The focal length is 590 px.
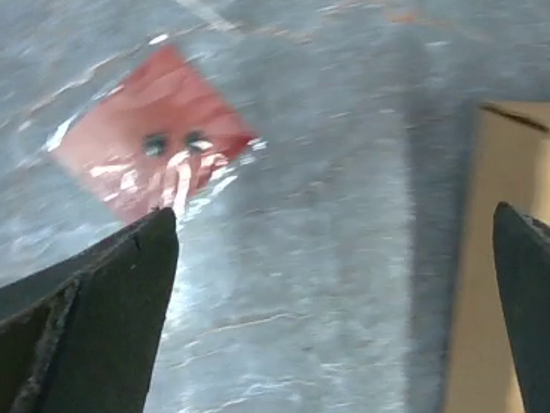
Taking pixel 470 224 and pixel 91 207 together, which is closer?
pixel 470 224

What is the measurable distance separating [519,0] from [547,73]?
3.8 centimetres

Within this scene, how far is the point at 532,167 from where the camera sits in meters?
0.192

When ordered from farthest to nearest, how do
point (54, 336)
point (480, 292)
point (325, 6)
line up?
point (325, 6) > point (480, 292) > point (54, 336)

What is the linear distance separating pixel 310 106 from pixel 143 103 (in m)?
0.075

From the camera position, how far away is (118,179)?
27.2 cm

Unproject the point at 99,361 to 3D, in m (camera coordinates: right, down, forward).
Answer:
(-0.030, 0.027, 0.109)

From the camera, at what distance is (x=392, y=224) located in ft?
0.904

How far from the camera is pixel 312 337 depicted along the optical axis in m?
0.282

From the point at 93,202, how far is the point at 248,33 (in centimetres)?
10.3

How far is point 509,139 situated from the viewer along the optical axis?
0.210 metres

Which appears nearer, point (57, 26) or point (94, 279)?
point (94, 279)

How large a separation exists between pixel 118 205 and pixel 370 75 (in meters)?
0.129

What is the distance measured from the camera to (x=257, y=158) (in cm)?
27.1

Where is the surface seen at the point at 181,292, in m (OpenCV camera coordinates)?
(-0.042, 0.039, 0.279)

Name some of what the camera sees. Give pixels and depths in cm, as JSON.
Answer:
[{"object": "small dark-red packet", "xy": [146, 136], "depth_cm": 26.9}]

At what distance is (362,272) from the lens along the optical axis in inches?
10.96

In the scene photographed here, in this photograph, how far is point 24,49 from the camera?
266 millimetres
